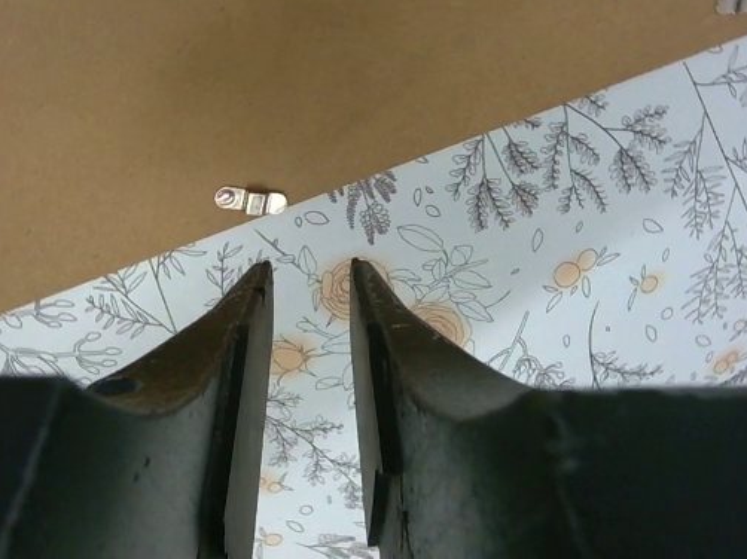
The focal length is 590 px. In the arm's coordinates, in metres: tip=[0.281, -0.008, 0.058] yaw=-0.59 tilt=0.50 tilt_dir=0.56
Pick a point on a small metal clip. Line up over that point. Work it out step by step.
Small metal clip: pixel (229, 198)
Spot straight below the gripper: (278, 206)
Offset right in the image ≈ -0.015 m
Offset up in the image ≈ 0.004 m
Image right, in the arm's axes = (cos(yaw), sin(yaw)) = (cos(-0.59), sin(-0.59)) = (0.831, -0.556)
Image up, in the arm's axes = (-sin(yaw), cos(yaw)) = (0.556, 0.831)
Move = offset right × image right + offset up × image up = -0.015 × (0.831, -0.556) + 0.004 × (0.556, 0.831) = (-0.010, 0.012) m
New position = tip + move = (0.281, -0.008) + (-0.010, 0.012) = (0.271, 0.004) m
Length of the move = √((-0.010)² + 0.012²) = 0.016 m
Already lined up (within 0.02 m)? 0.016 < 0.02, so yes
